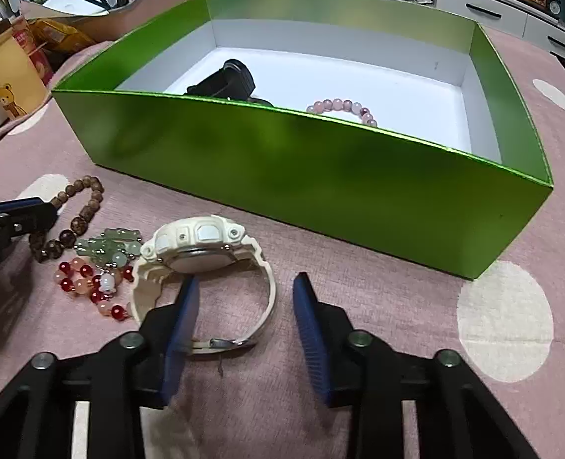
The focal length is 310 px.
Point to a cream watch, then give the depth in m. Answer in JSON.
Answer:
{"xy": [200, 244], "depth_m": 0.117}

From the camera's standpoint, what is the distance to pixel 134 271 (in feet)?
0.398

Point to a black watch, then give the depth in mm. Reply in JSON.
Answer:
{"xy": [230, 78], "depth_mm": 203}

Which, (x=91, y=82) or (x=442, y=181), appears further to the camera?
(x=91, y=82)

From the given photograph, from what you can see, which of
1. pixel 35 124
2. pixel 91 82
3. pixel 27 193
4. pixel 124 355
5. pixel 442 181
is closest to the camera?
pixel 124 355

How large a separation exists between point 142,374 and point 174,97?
10.6cm

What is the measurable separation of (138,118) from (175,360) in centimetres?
11.8

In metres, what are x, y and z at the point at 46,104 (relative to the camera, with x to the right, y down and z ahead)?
(-0.302, -0.158, 0.283)

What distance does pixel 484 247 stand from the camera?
0.380 feet

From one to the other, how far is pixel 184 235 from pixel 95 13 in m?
0.425

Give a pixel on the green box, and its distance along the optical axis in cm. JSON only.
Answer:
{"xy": [300, 169], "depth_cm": 12.5}

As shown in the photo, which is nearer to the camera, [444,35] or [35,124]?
[444,35]

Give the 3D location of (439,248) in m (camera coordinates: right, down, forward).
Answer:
(0.073, 0.010, 0.129)

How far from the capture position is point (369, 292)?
0.142 m

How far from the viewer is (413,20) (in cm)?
20.2

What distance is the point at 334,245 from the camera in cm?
15.7

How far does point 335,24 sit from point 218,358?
282 mm

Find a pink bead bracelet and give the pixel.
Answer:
(342, 108)

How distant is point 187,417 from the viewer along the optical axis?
0.365 feet

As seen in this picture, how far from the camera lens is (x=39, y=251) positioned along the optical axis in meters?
0.155

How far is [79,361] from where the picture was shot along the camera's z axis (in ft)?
0.222
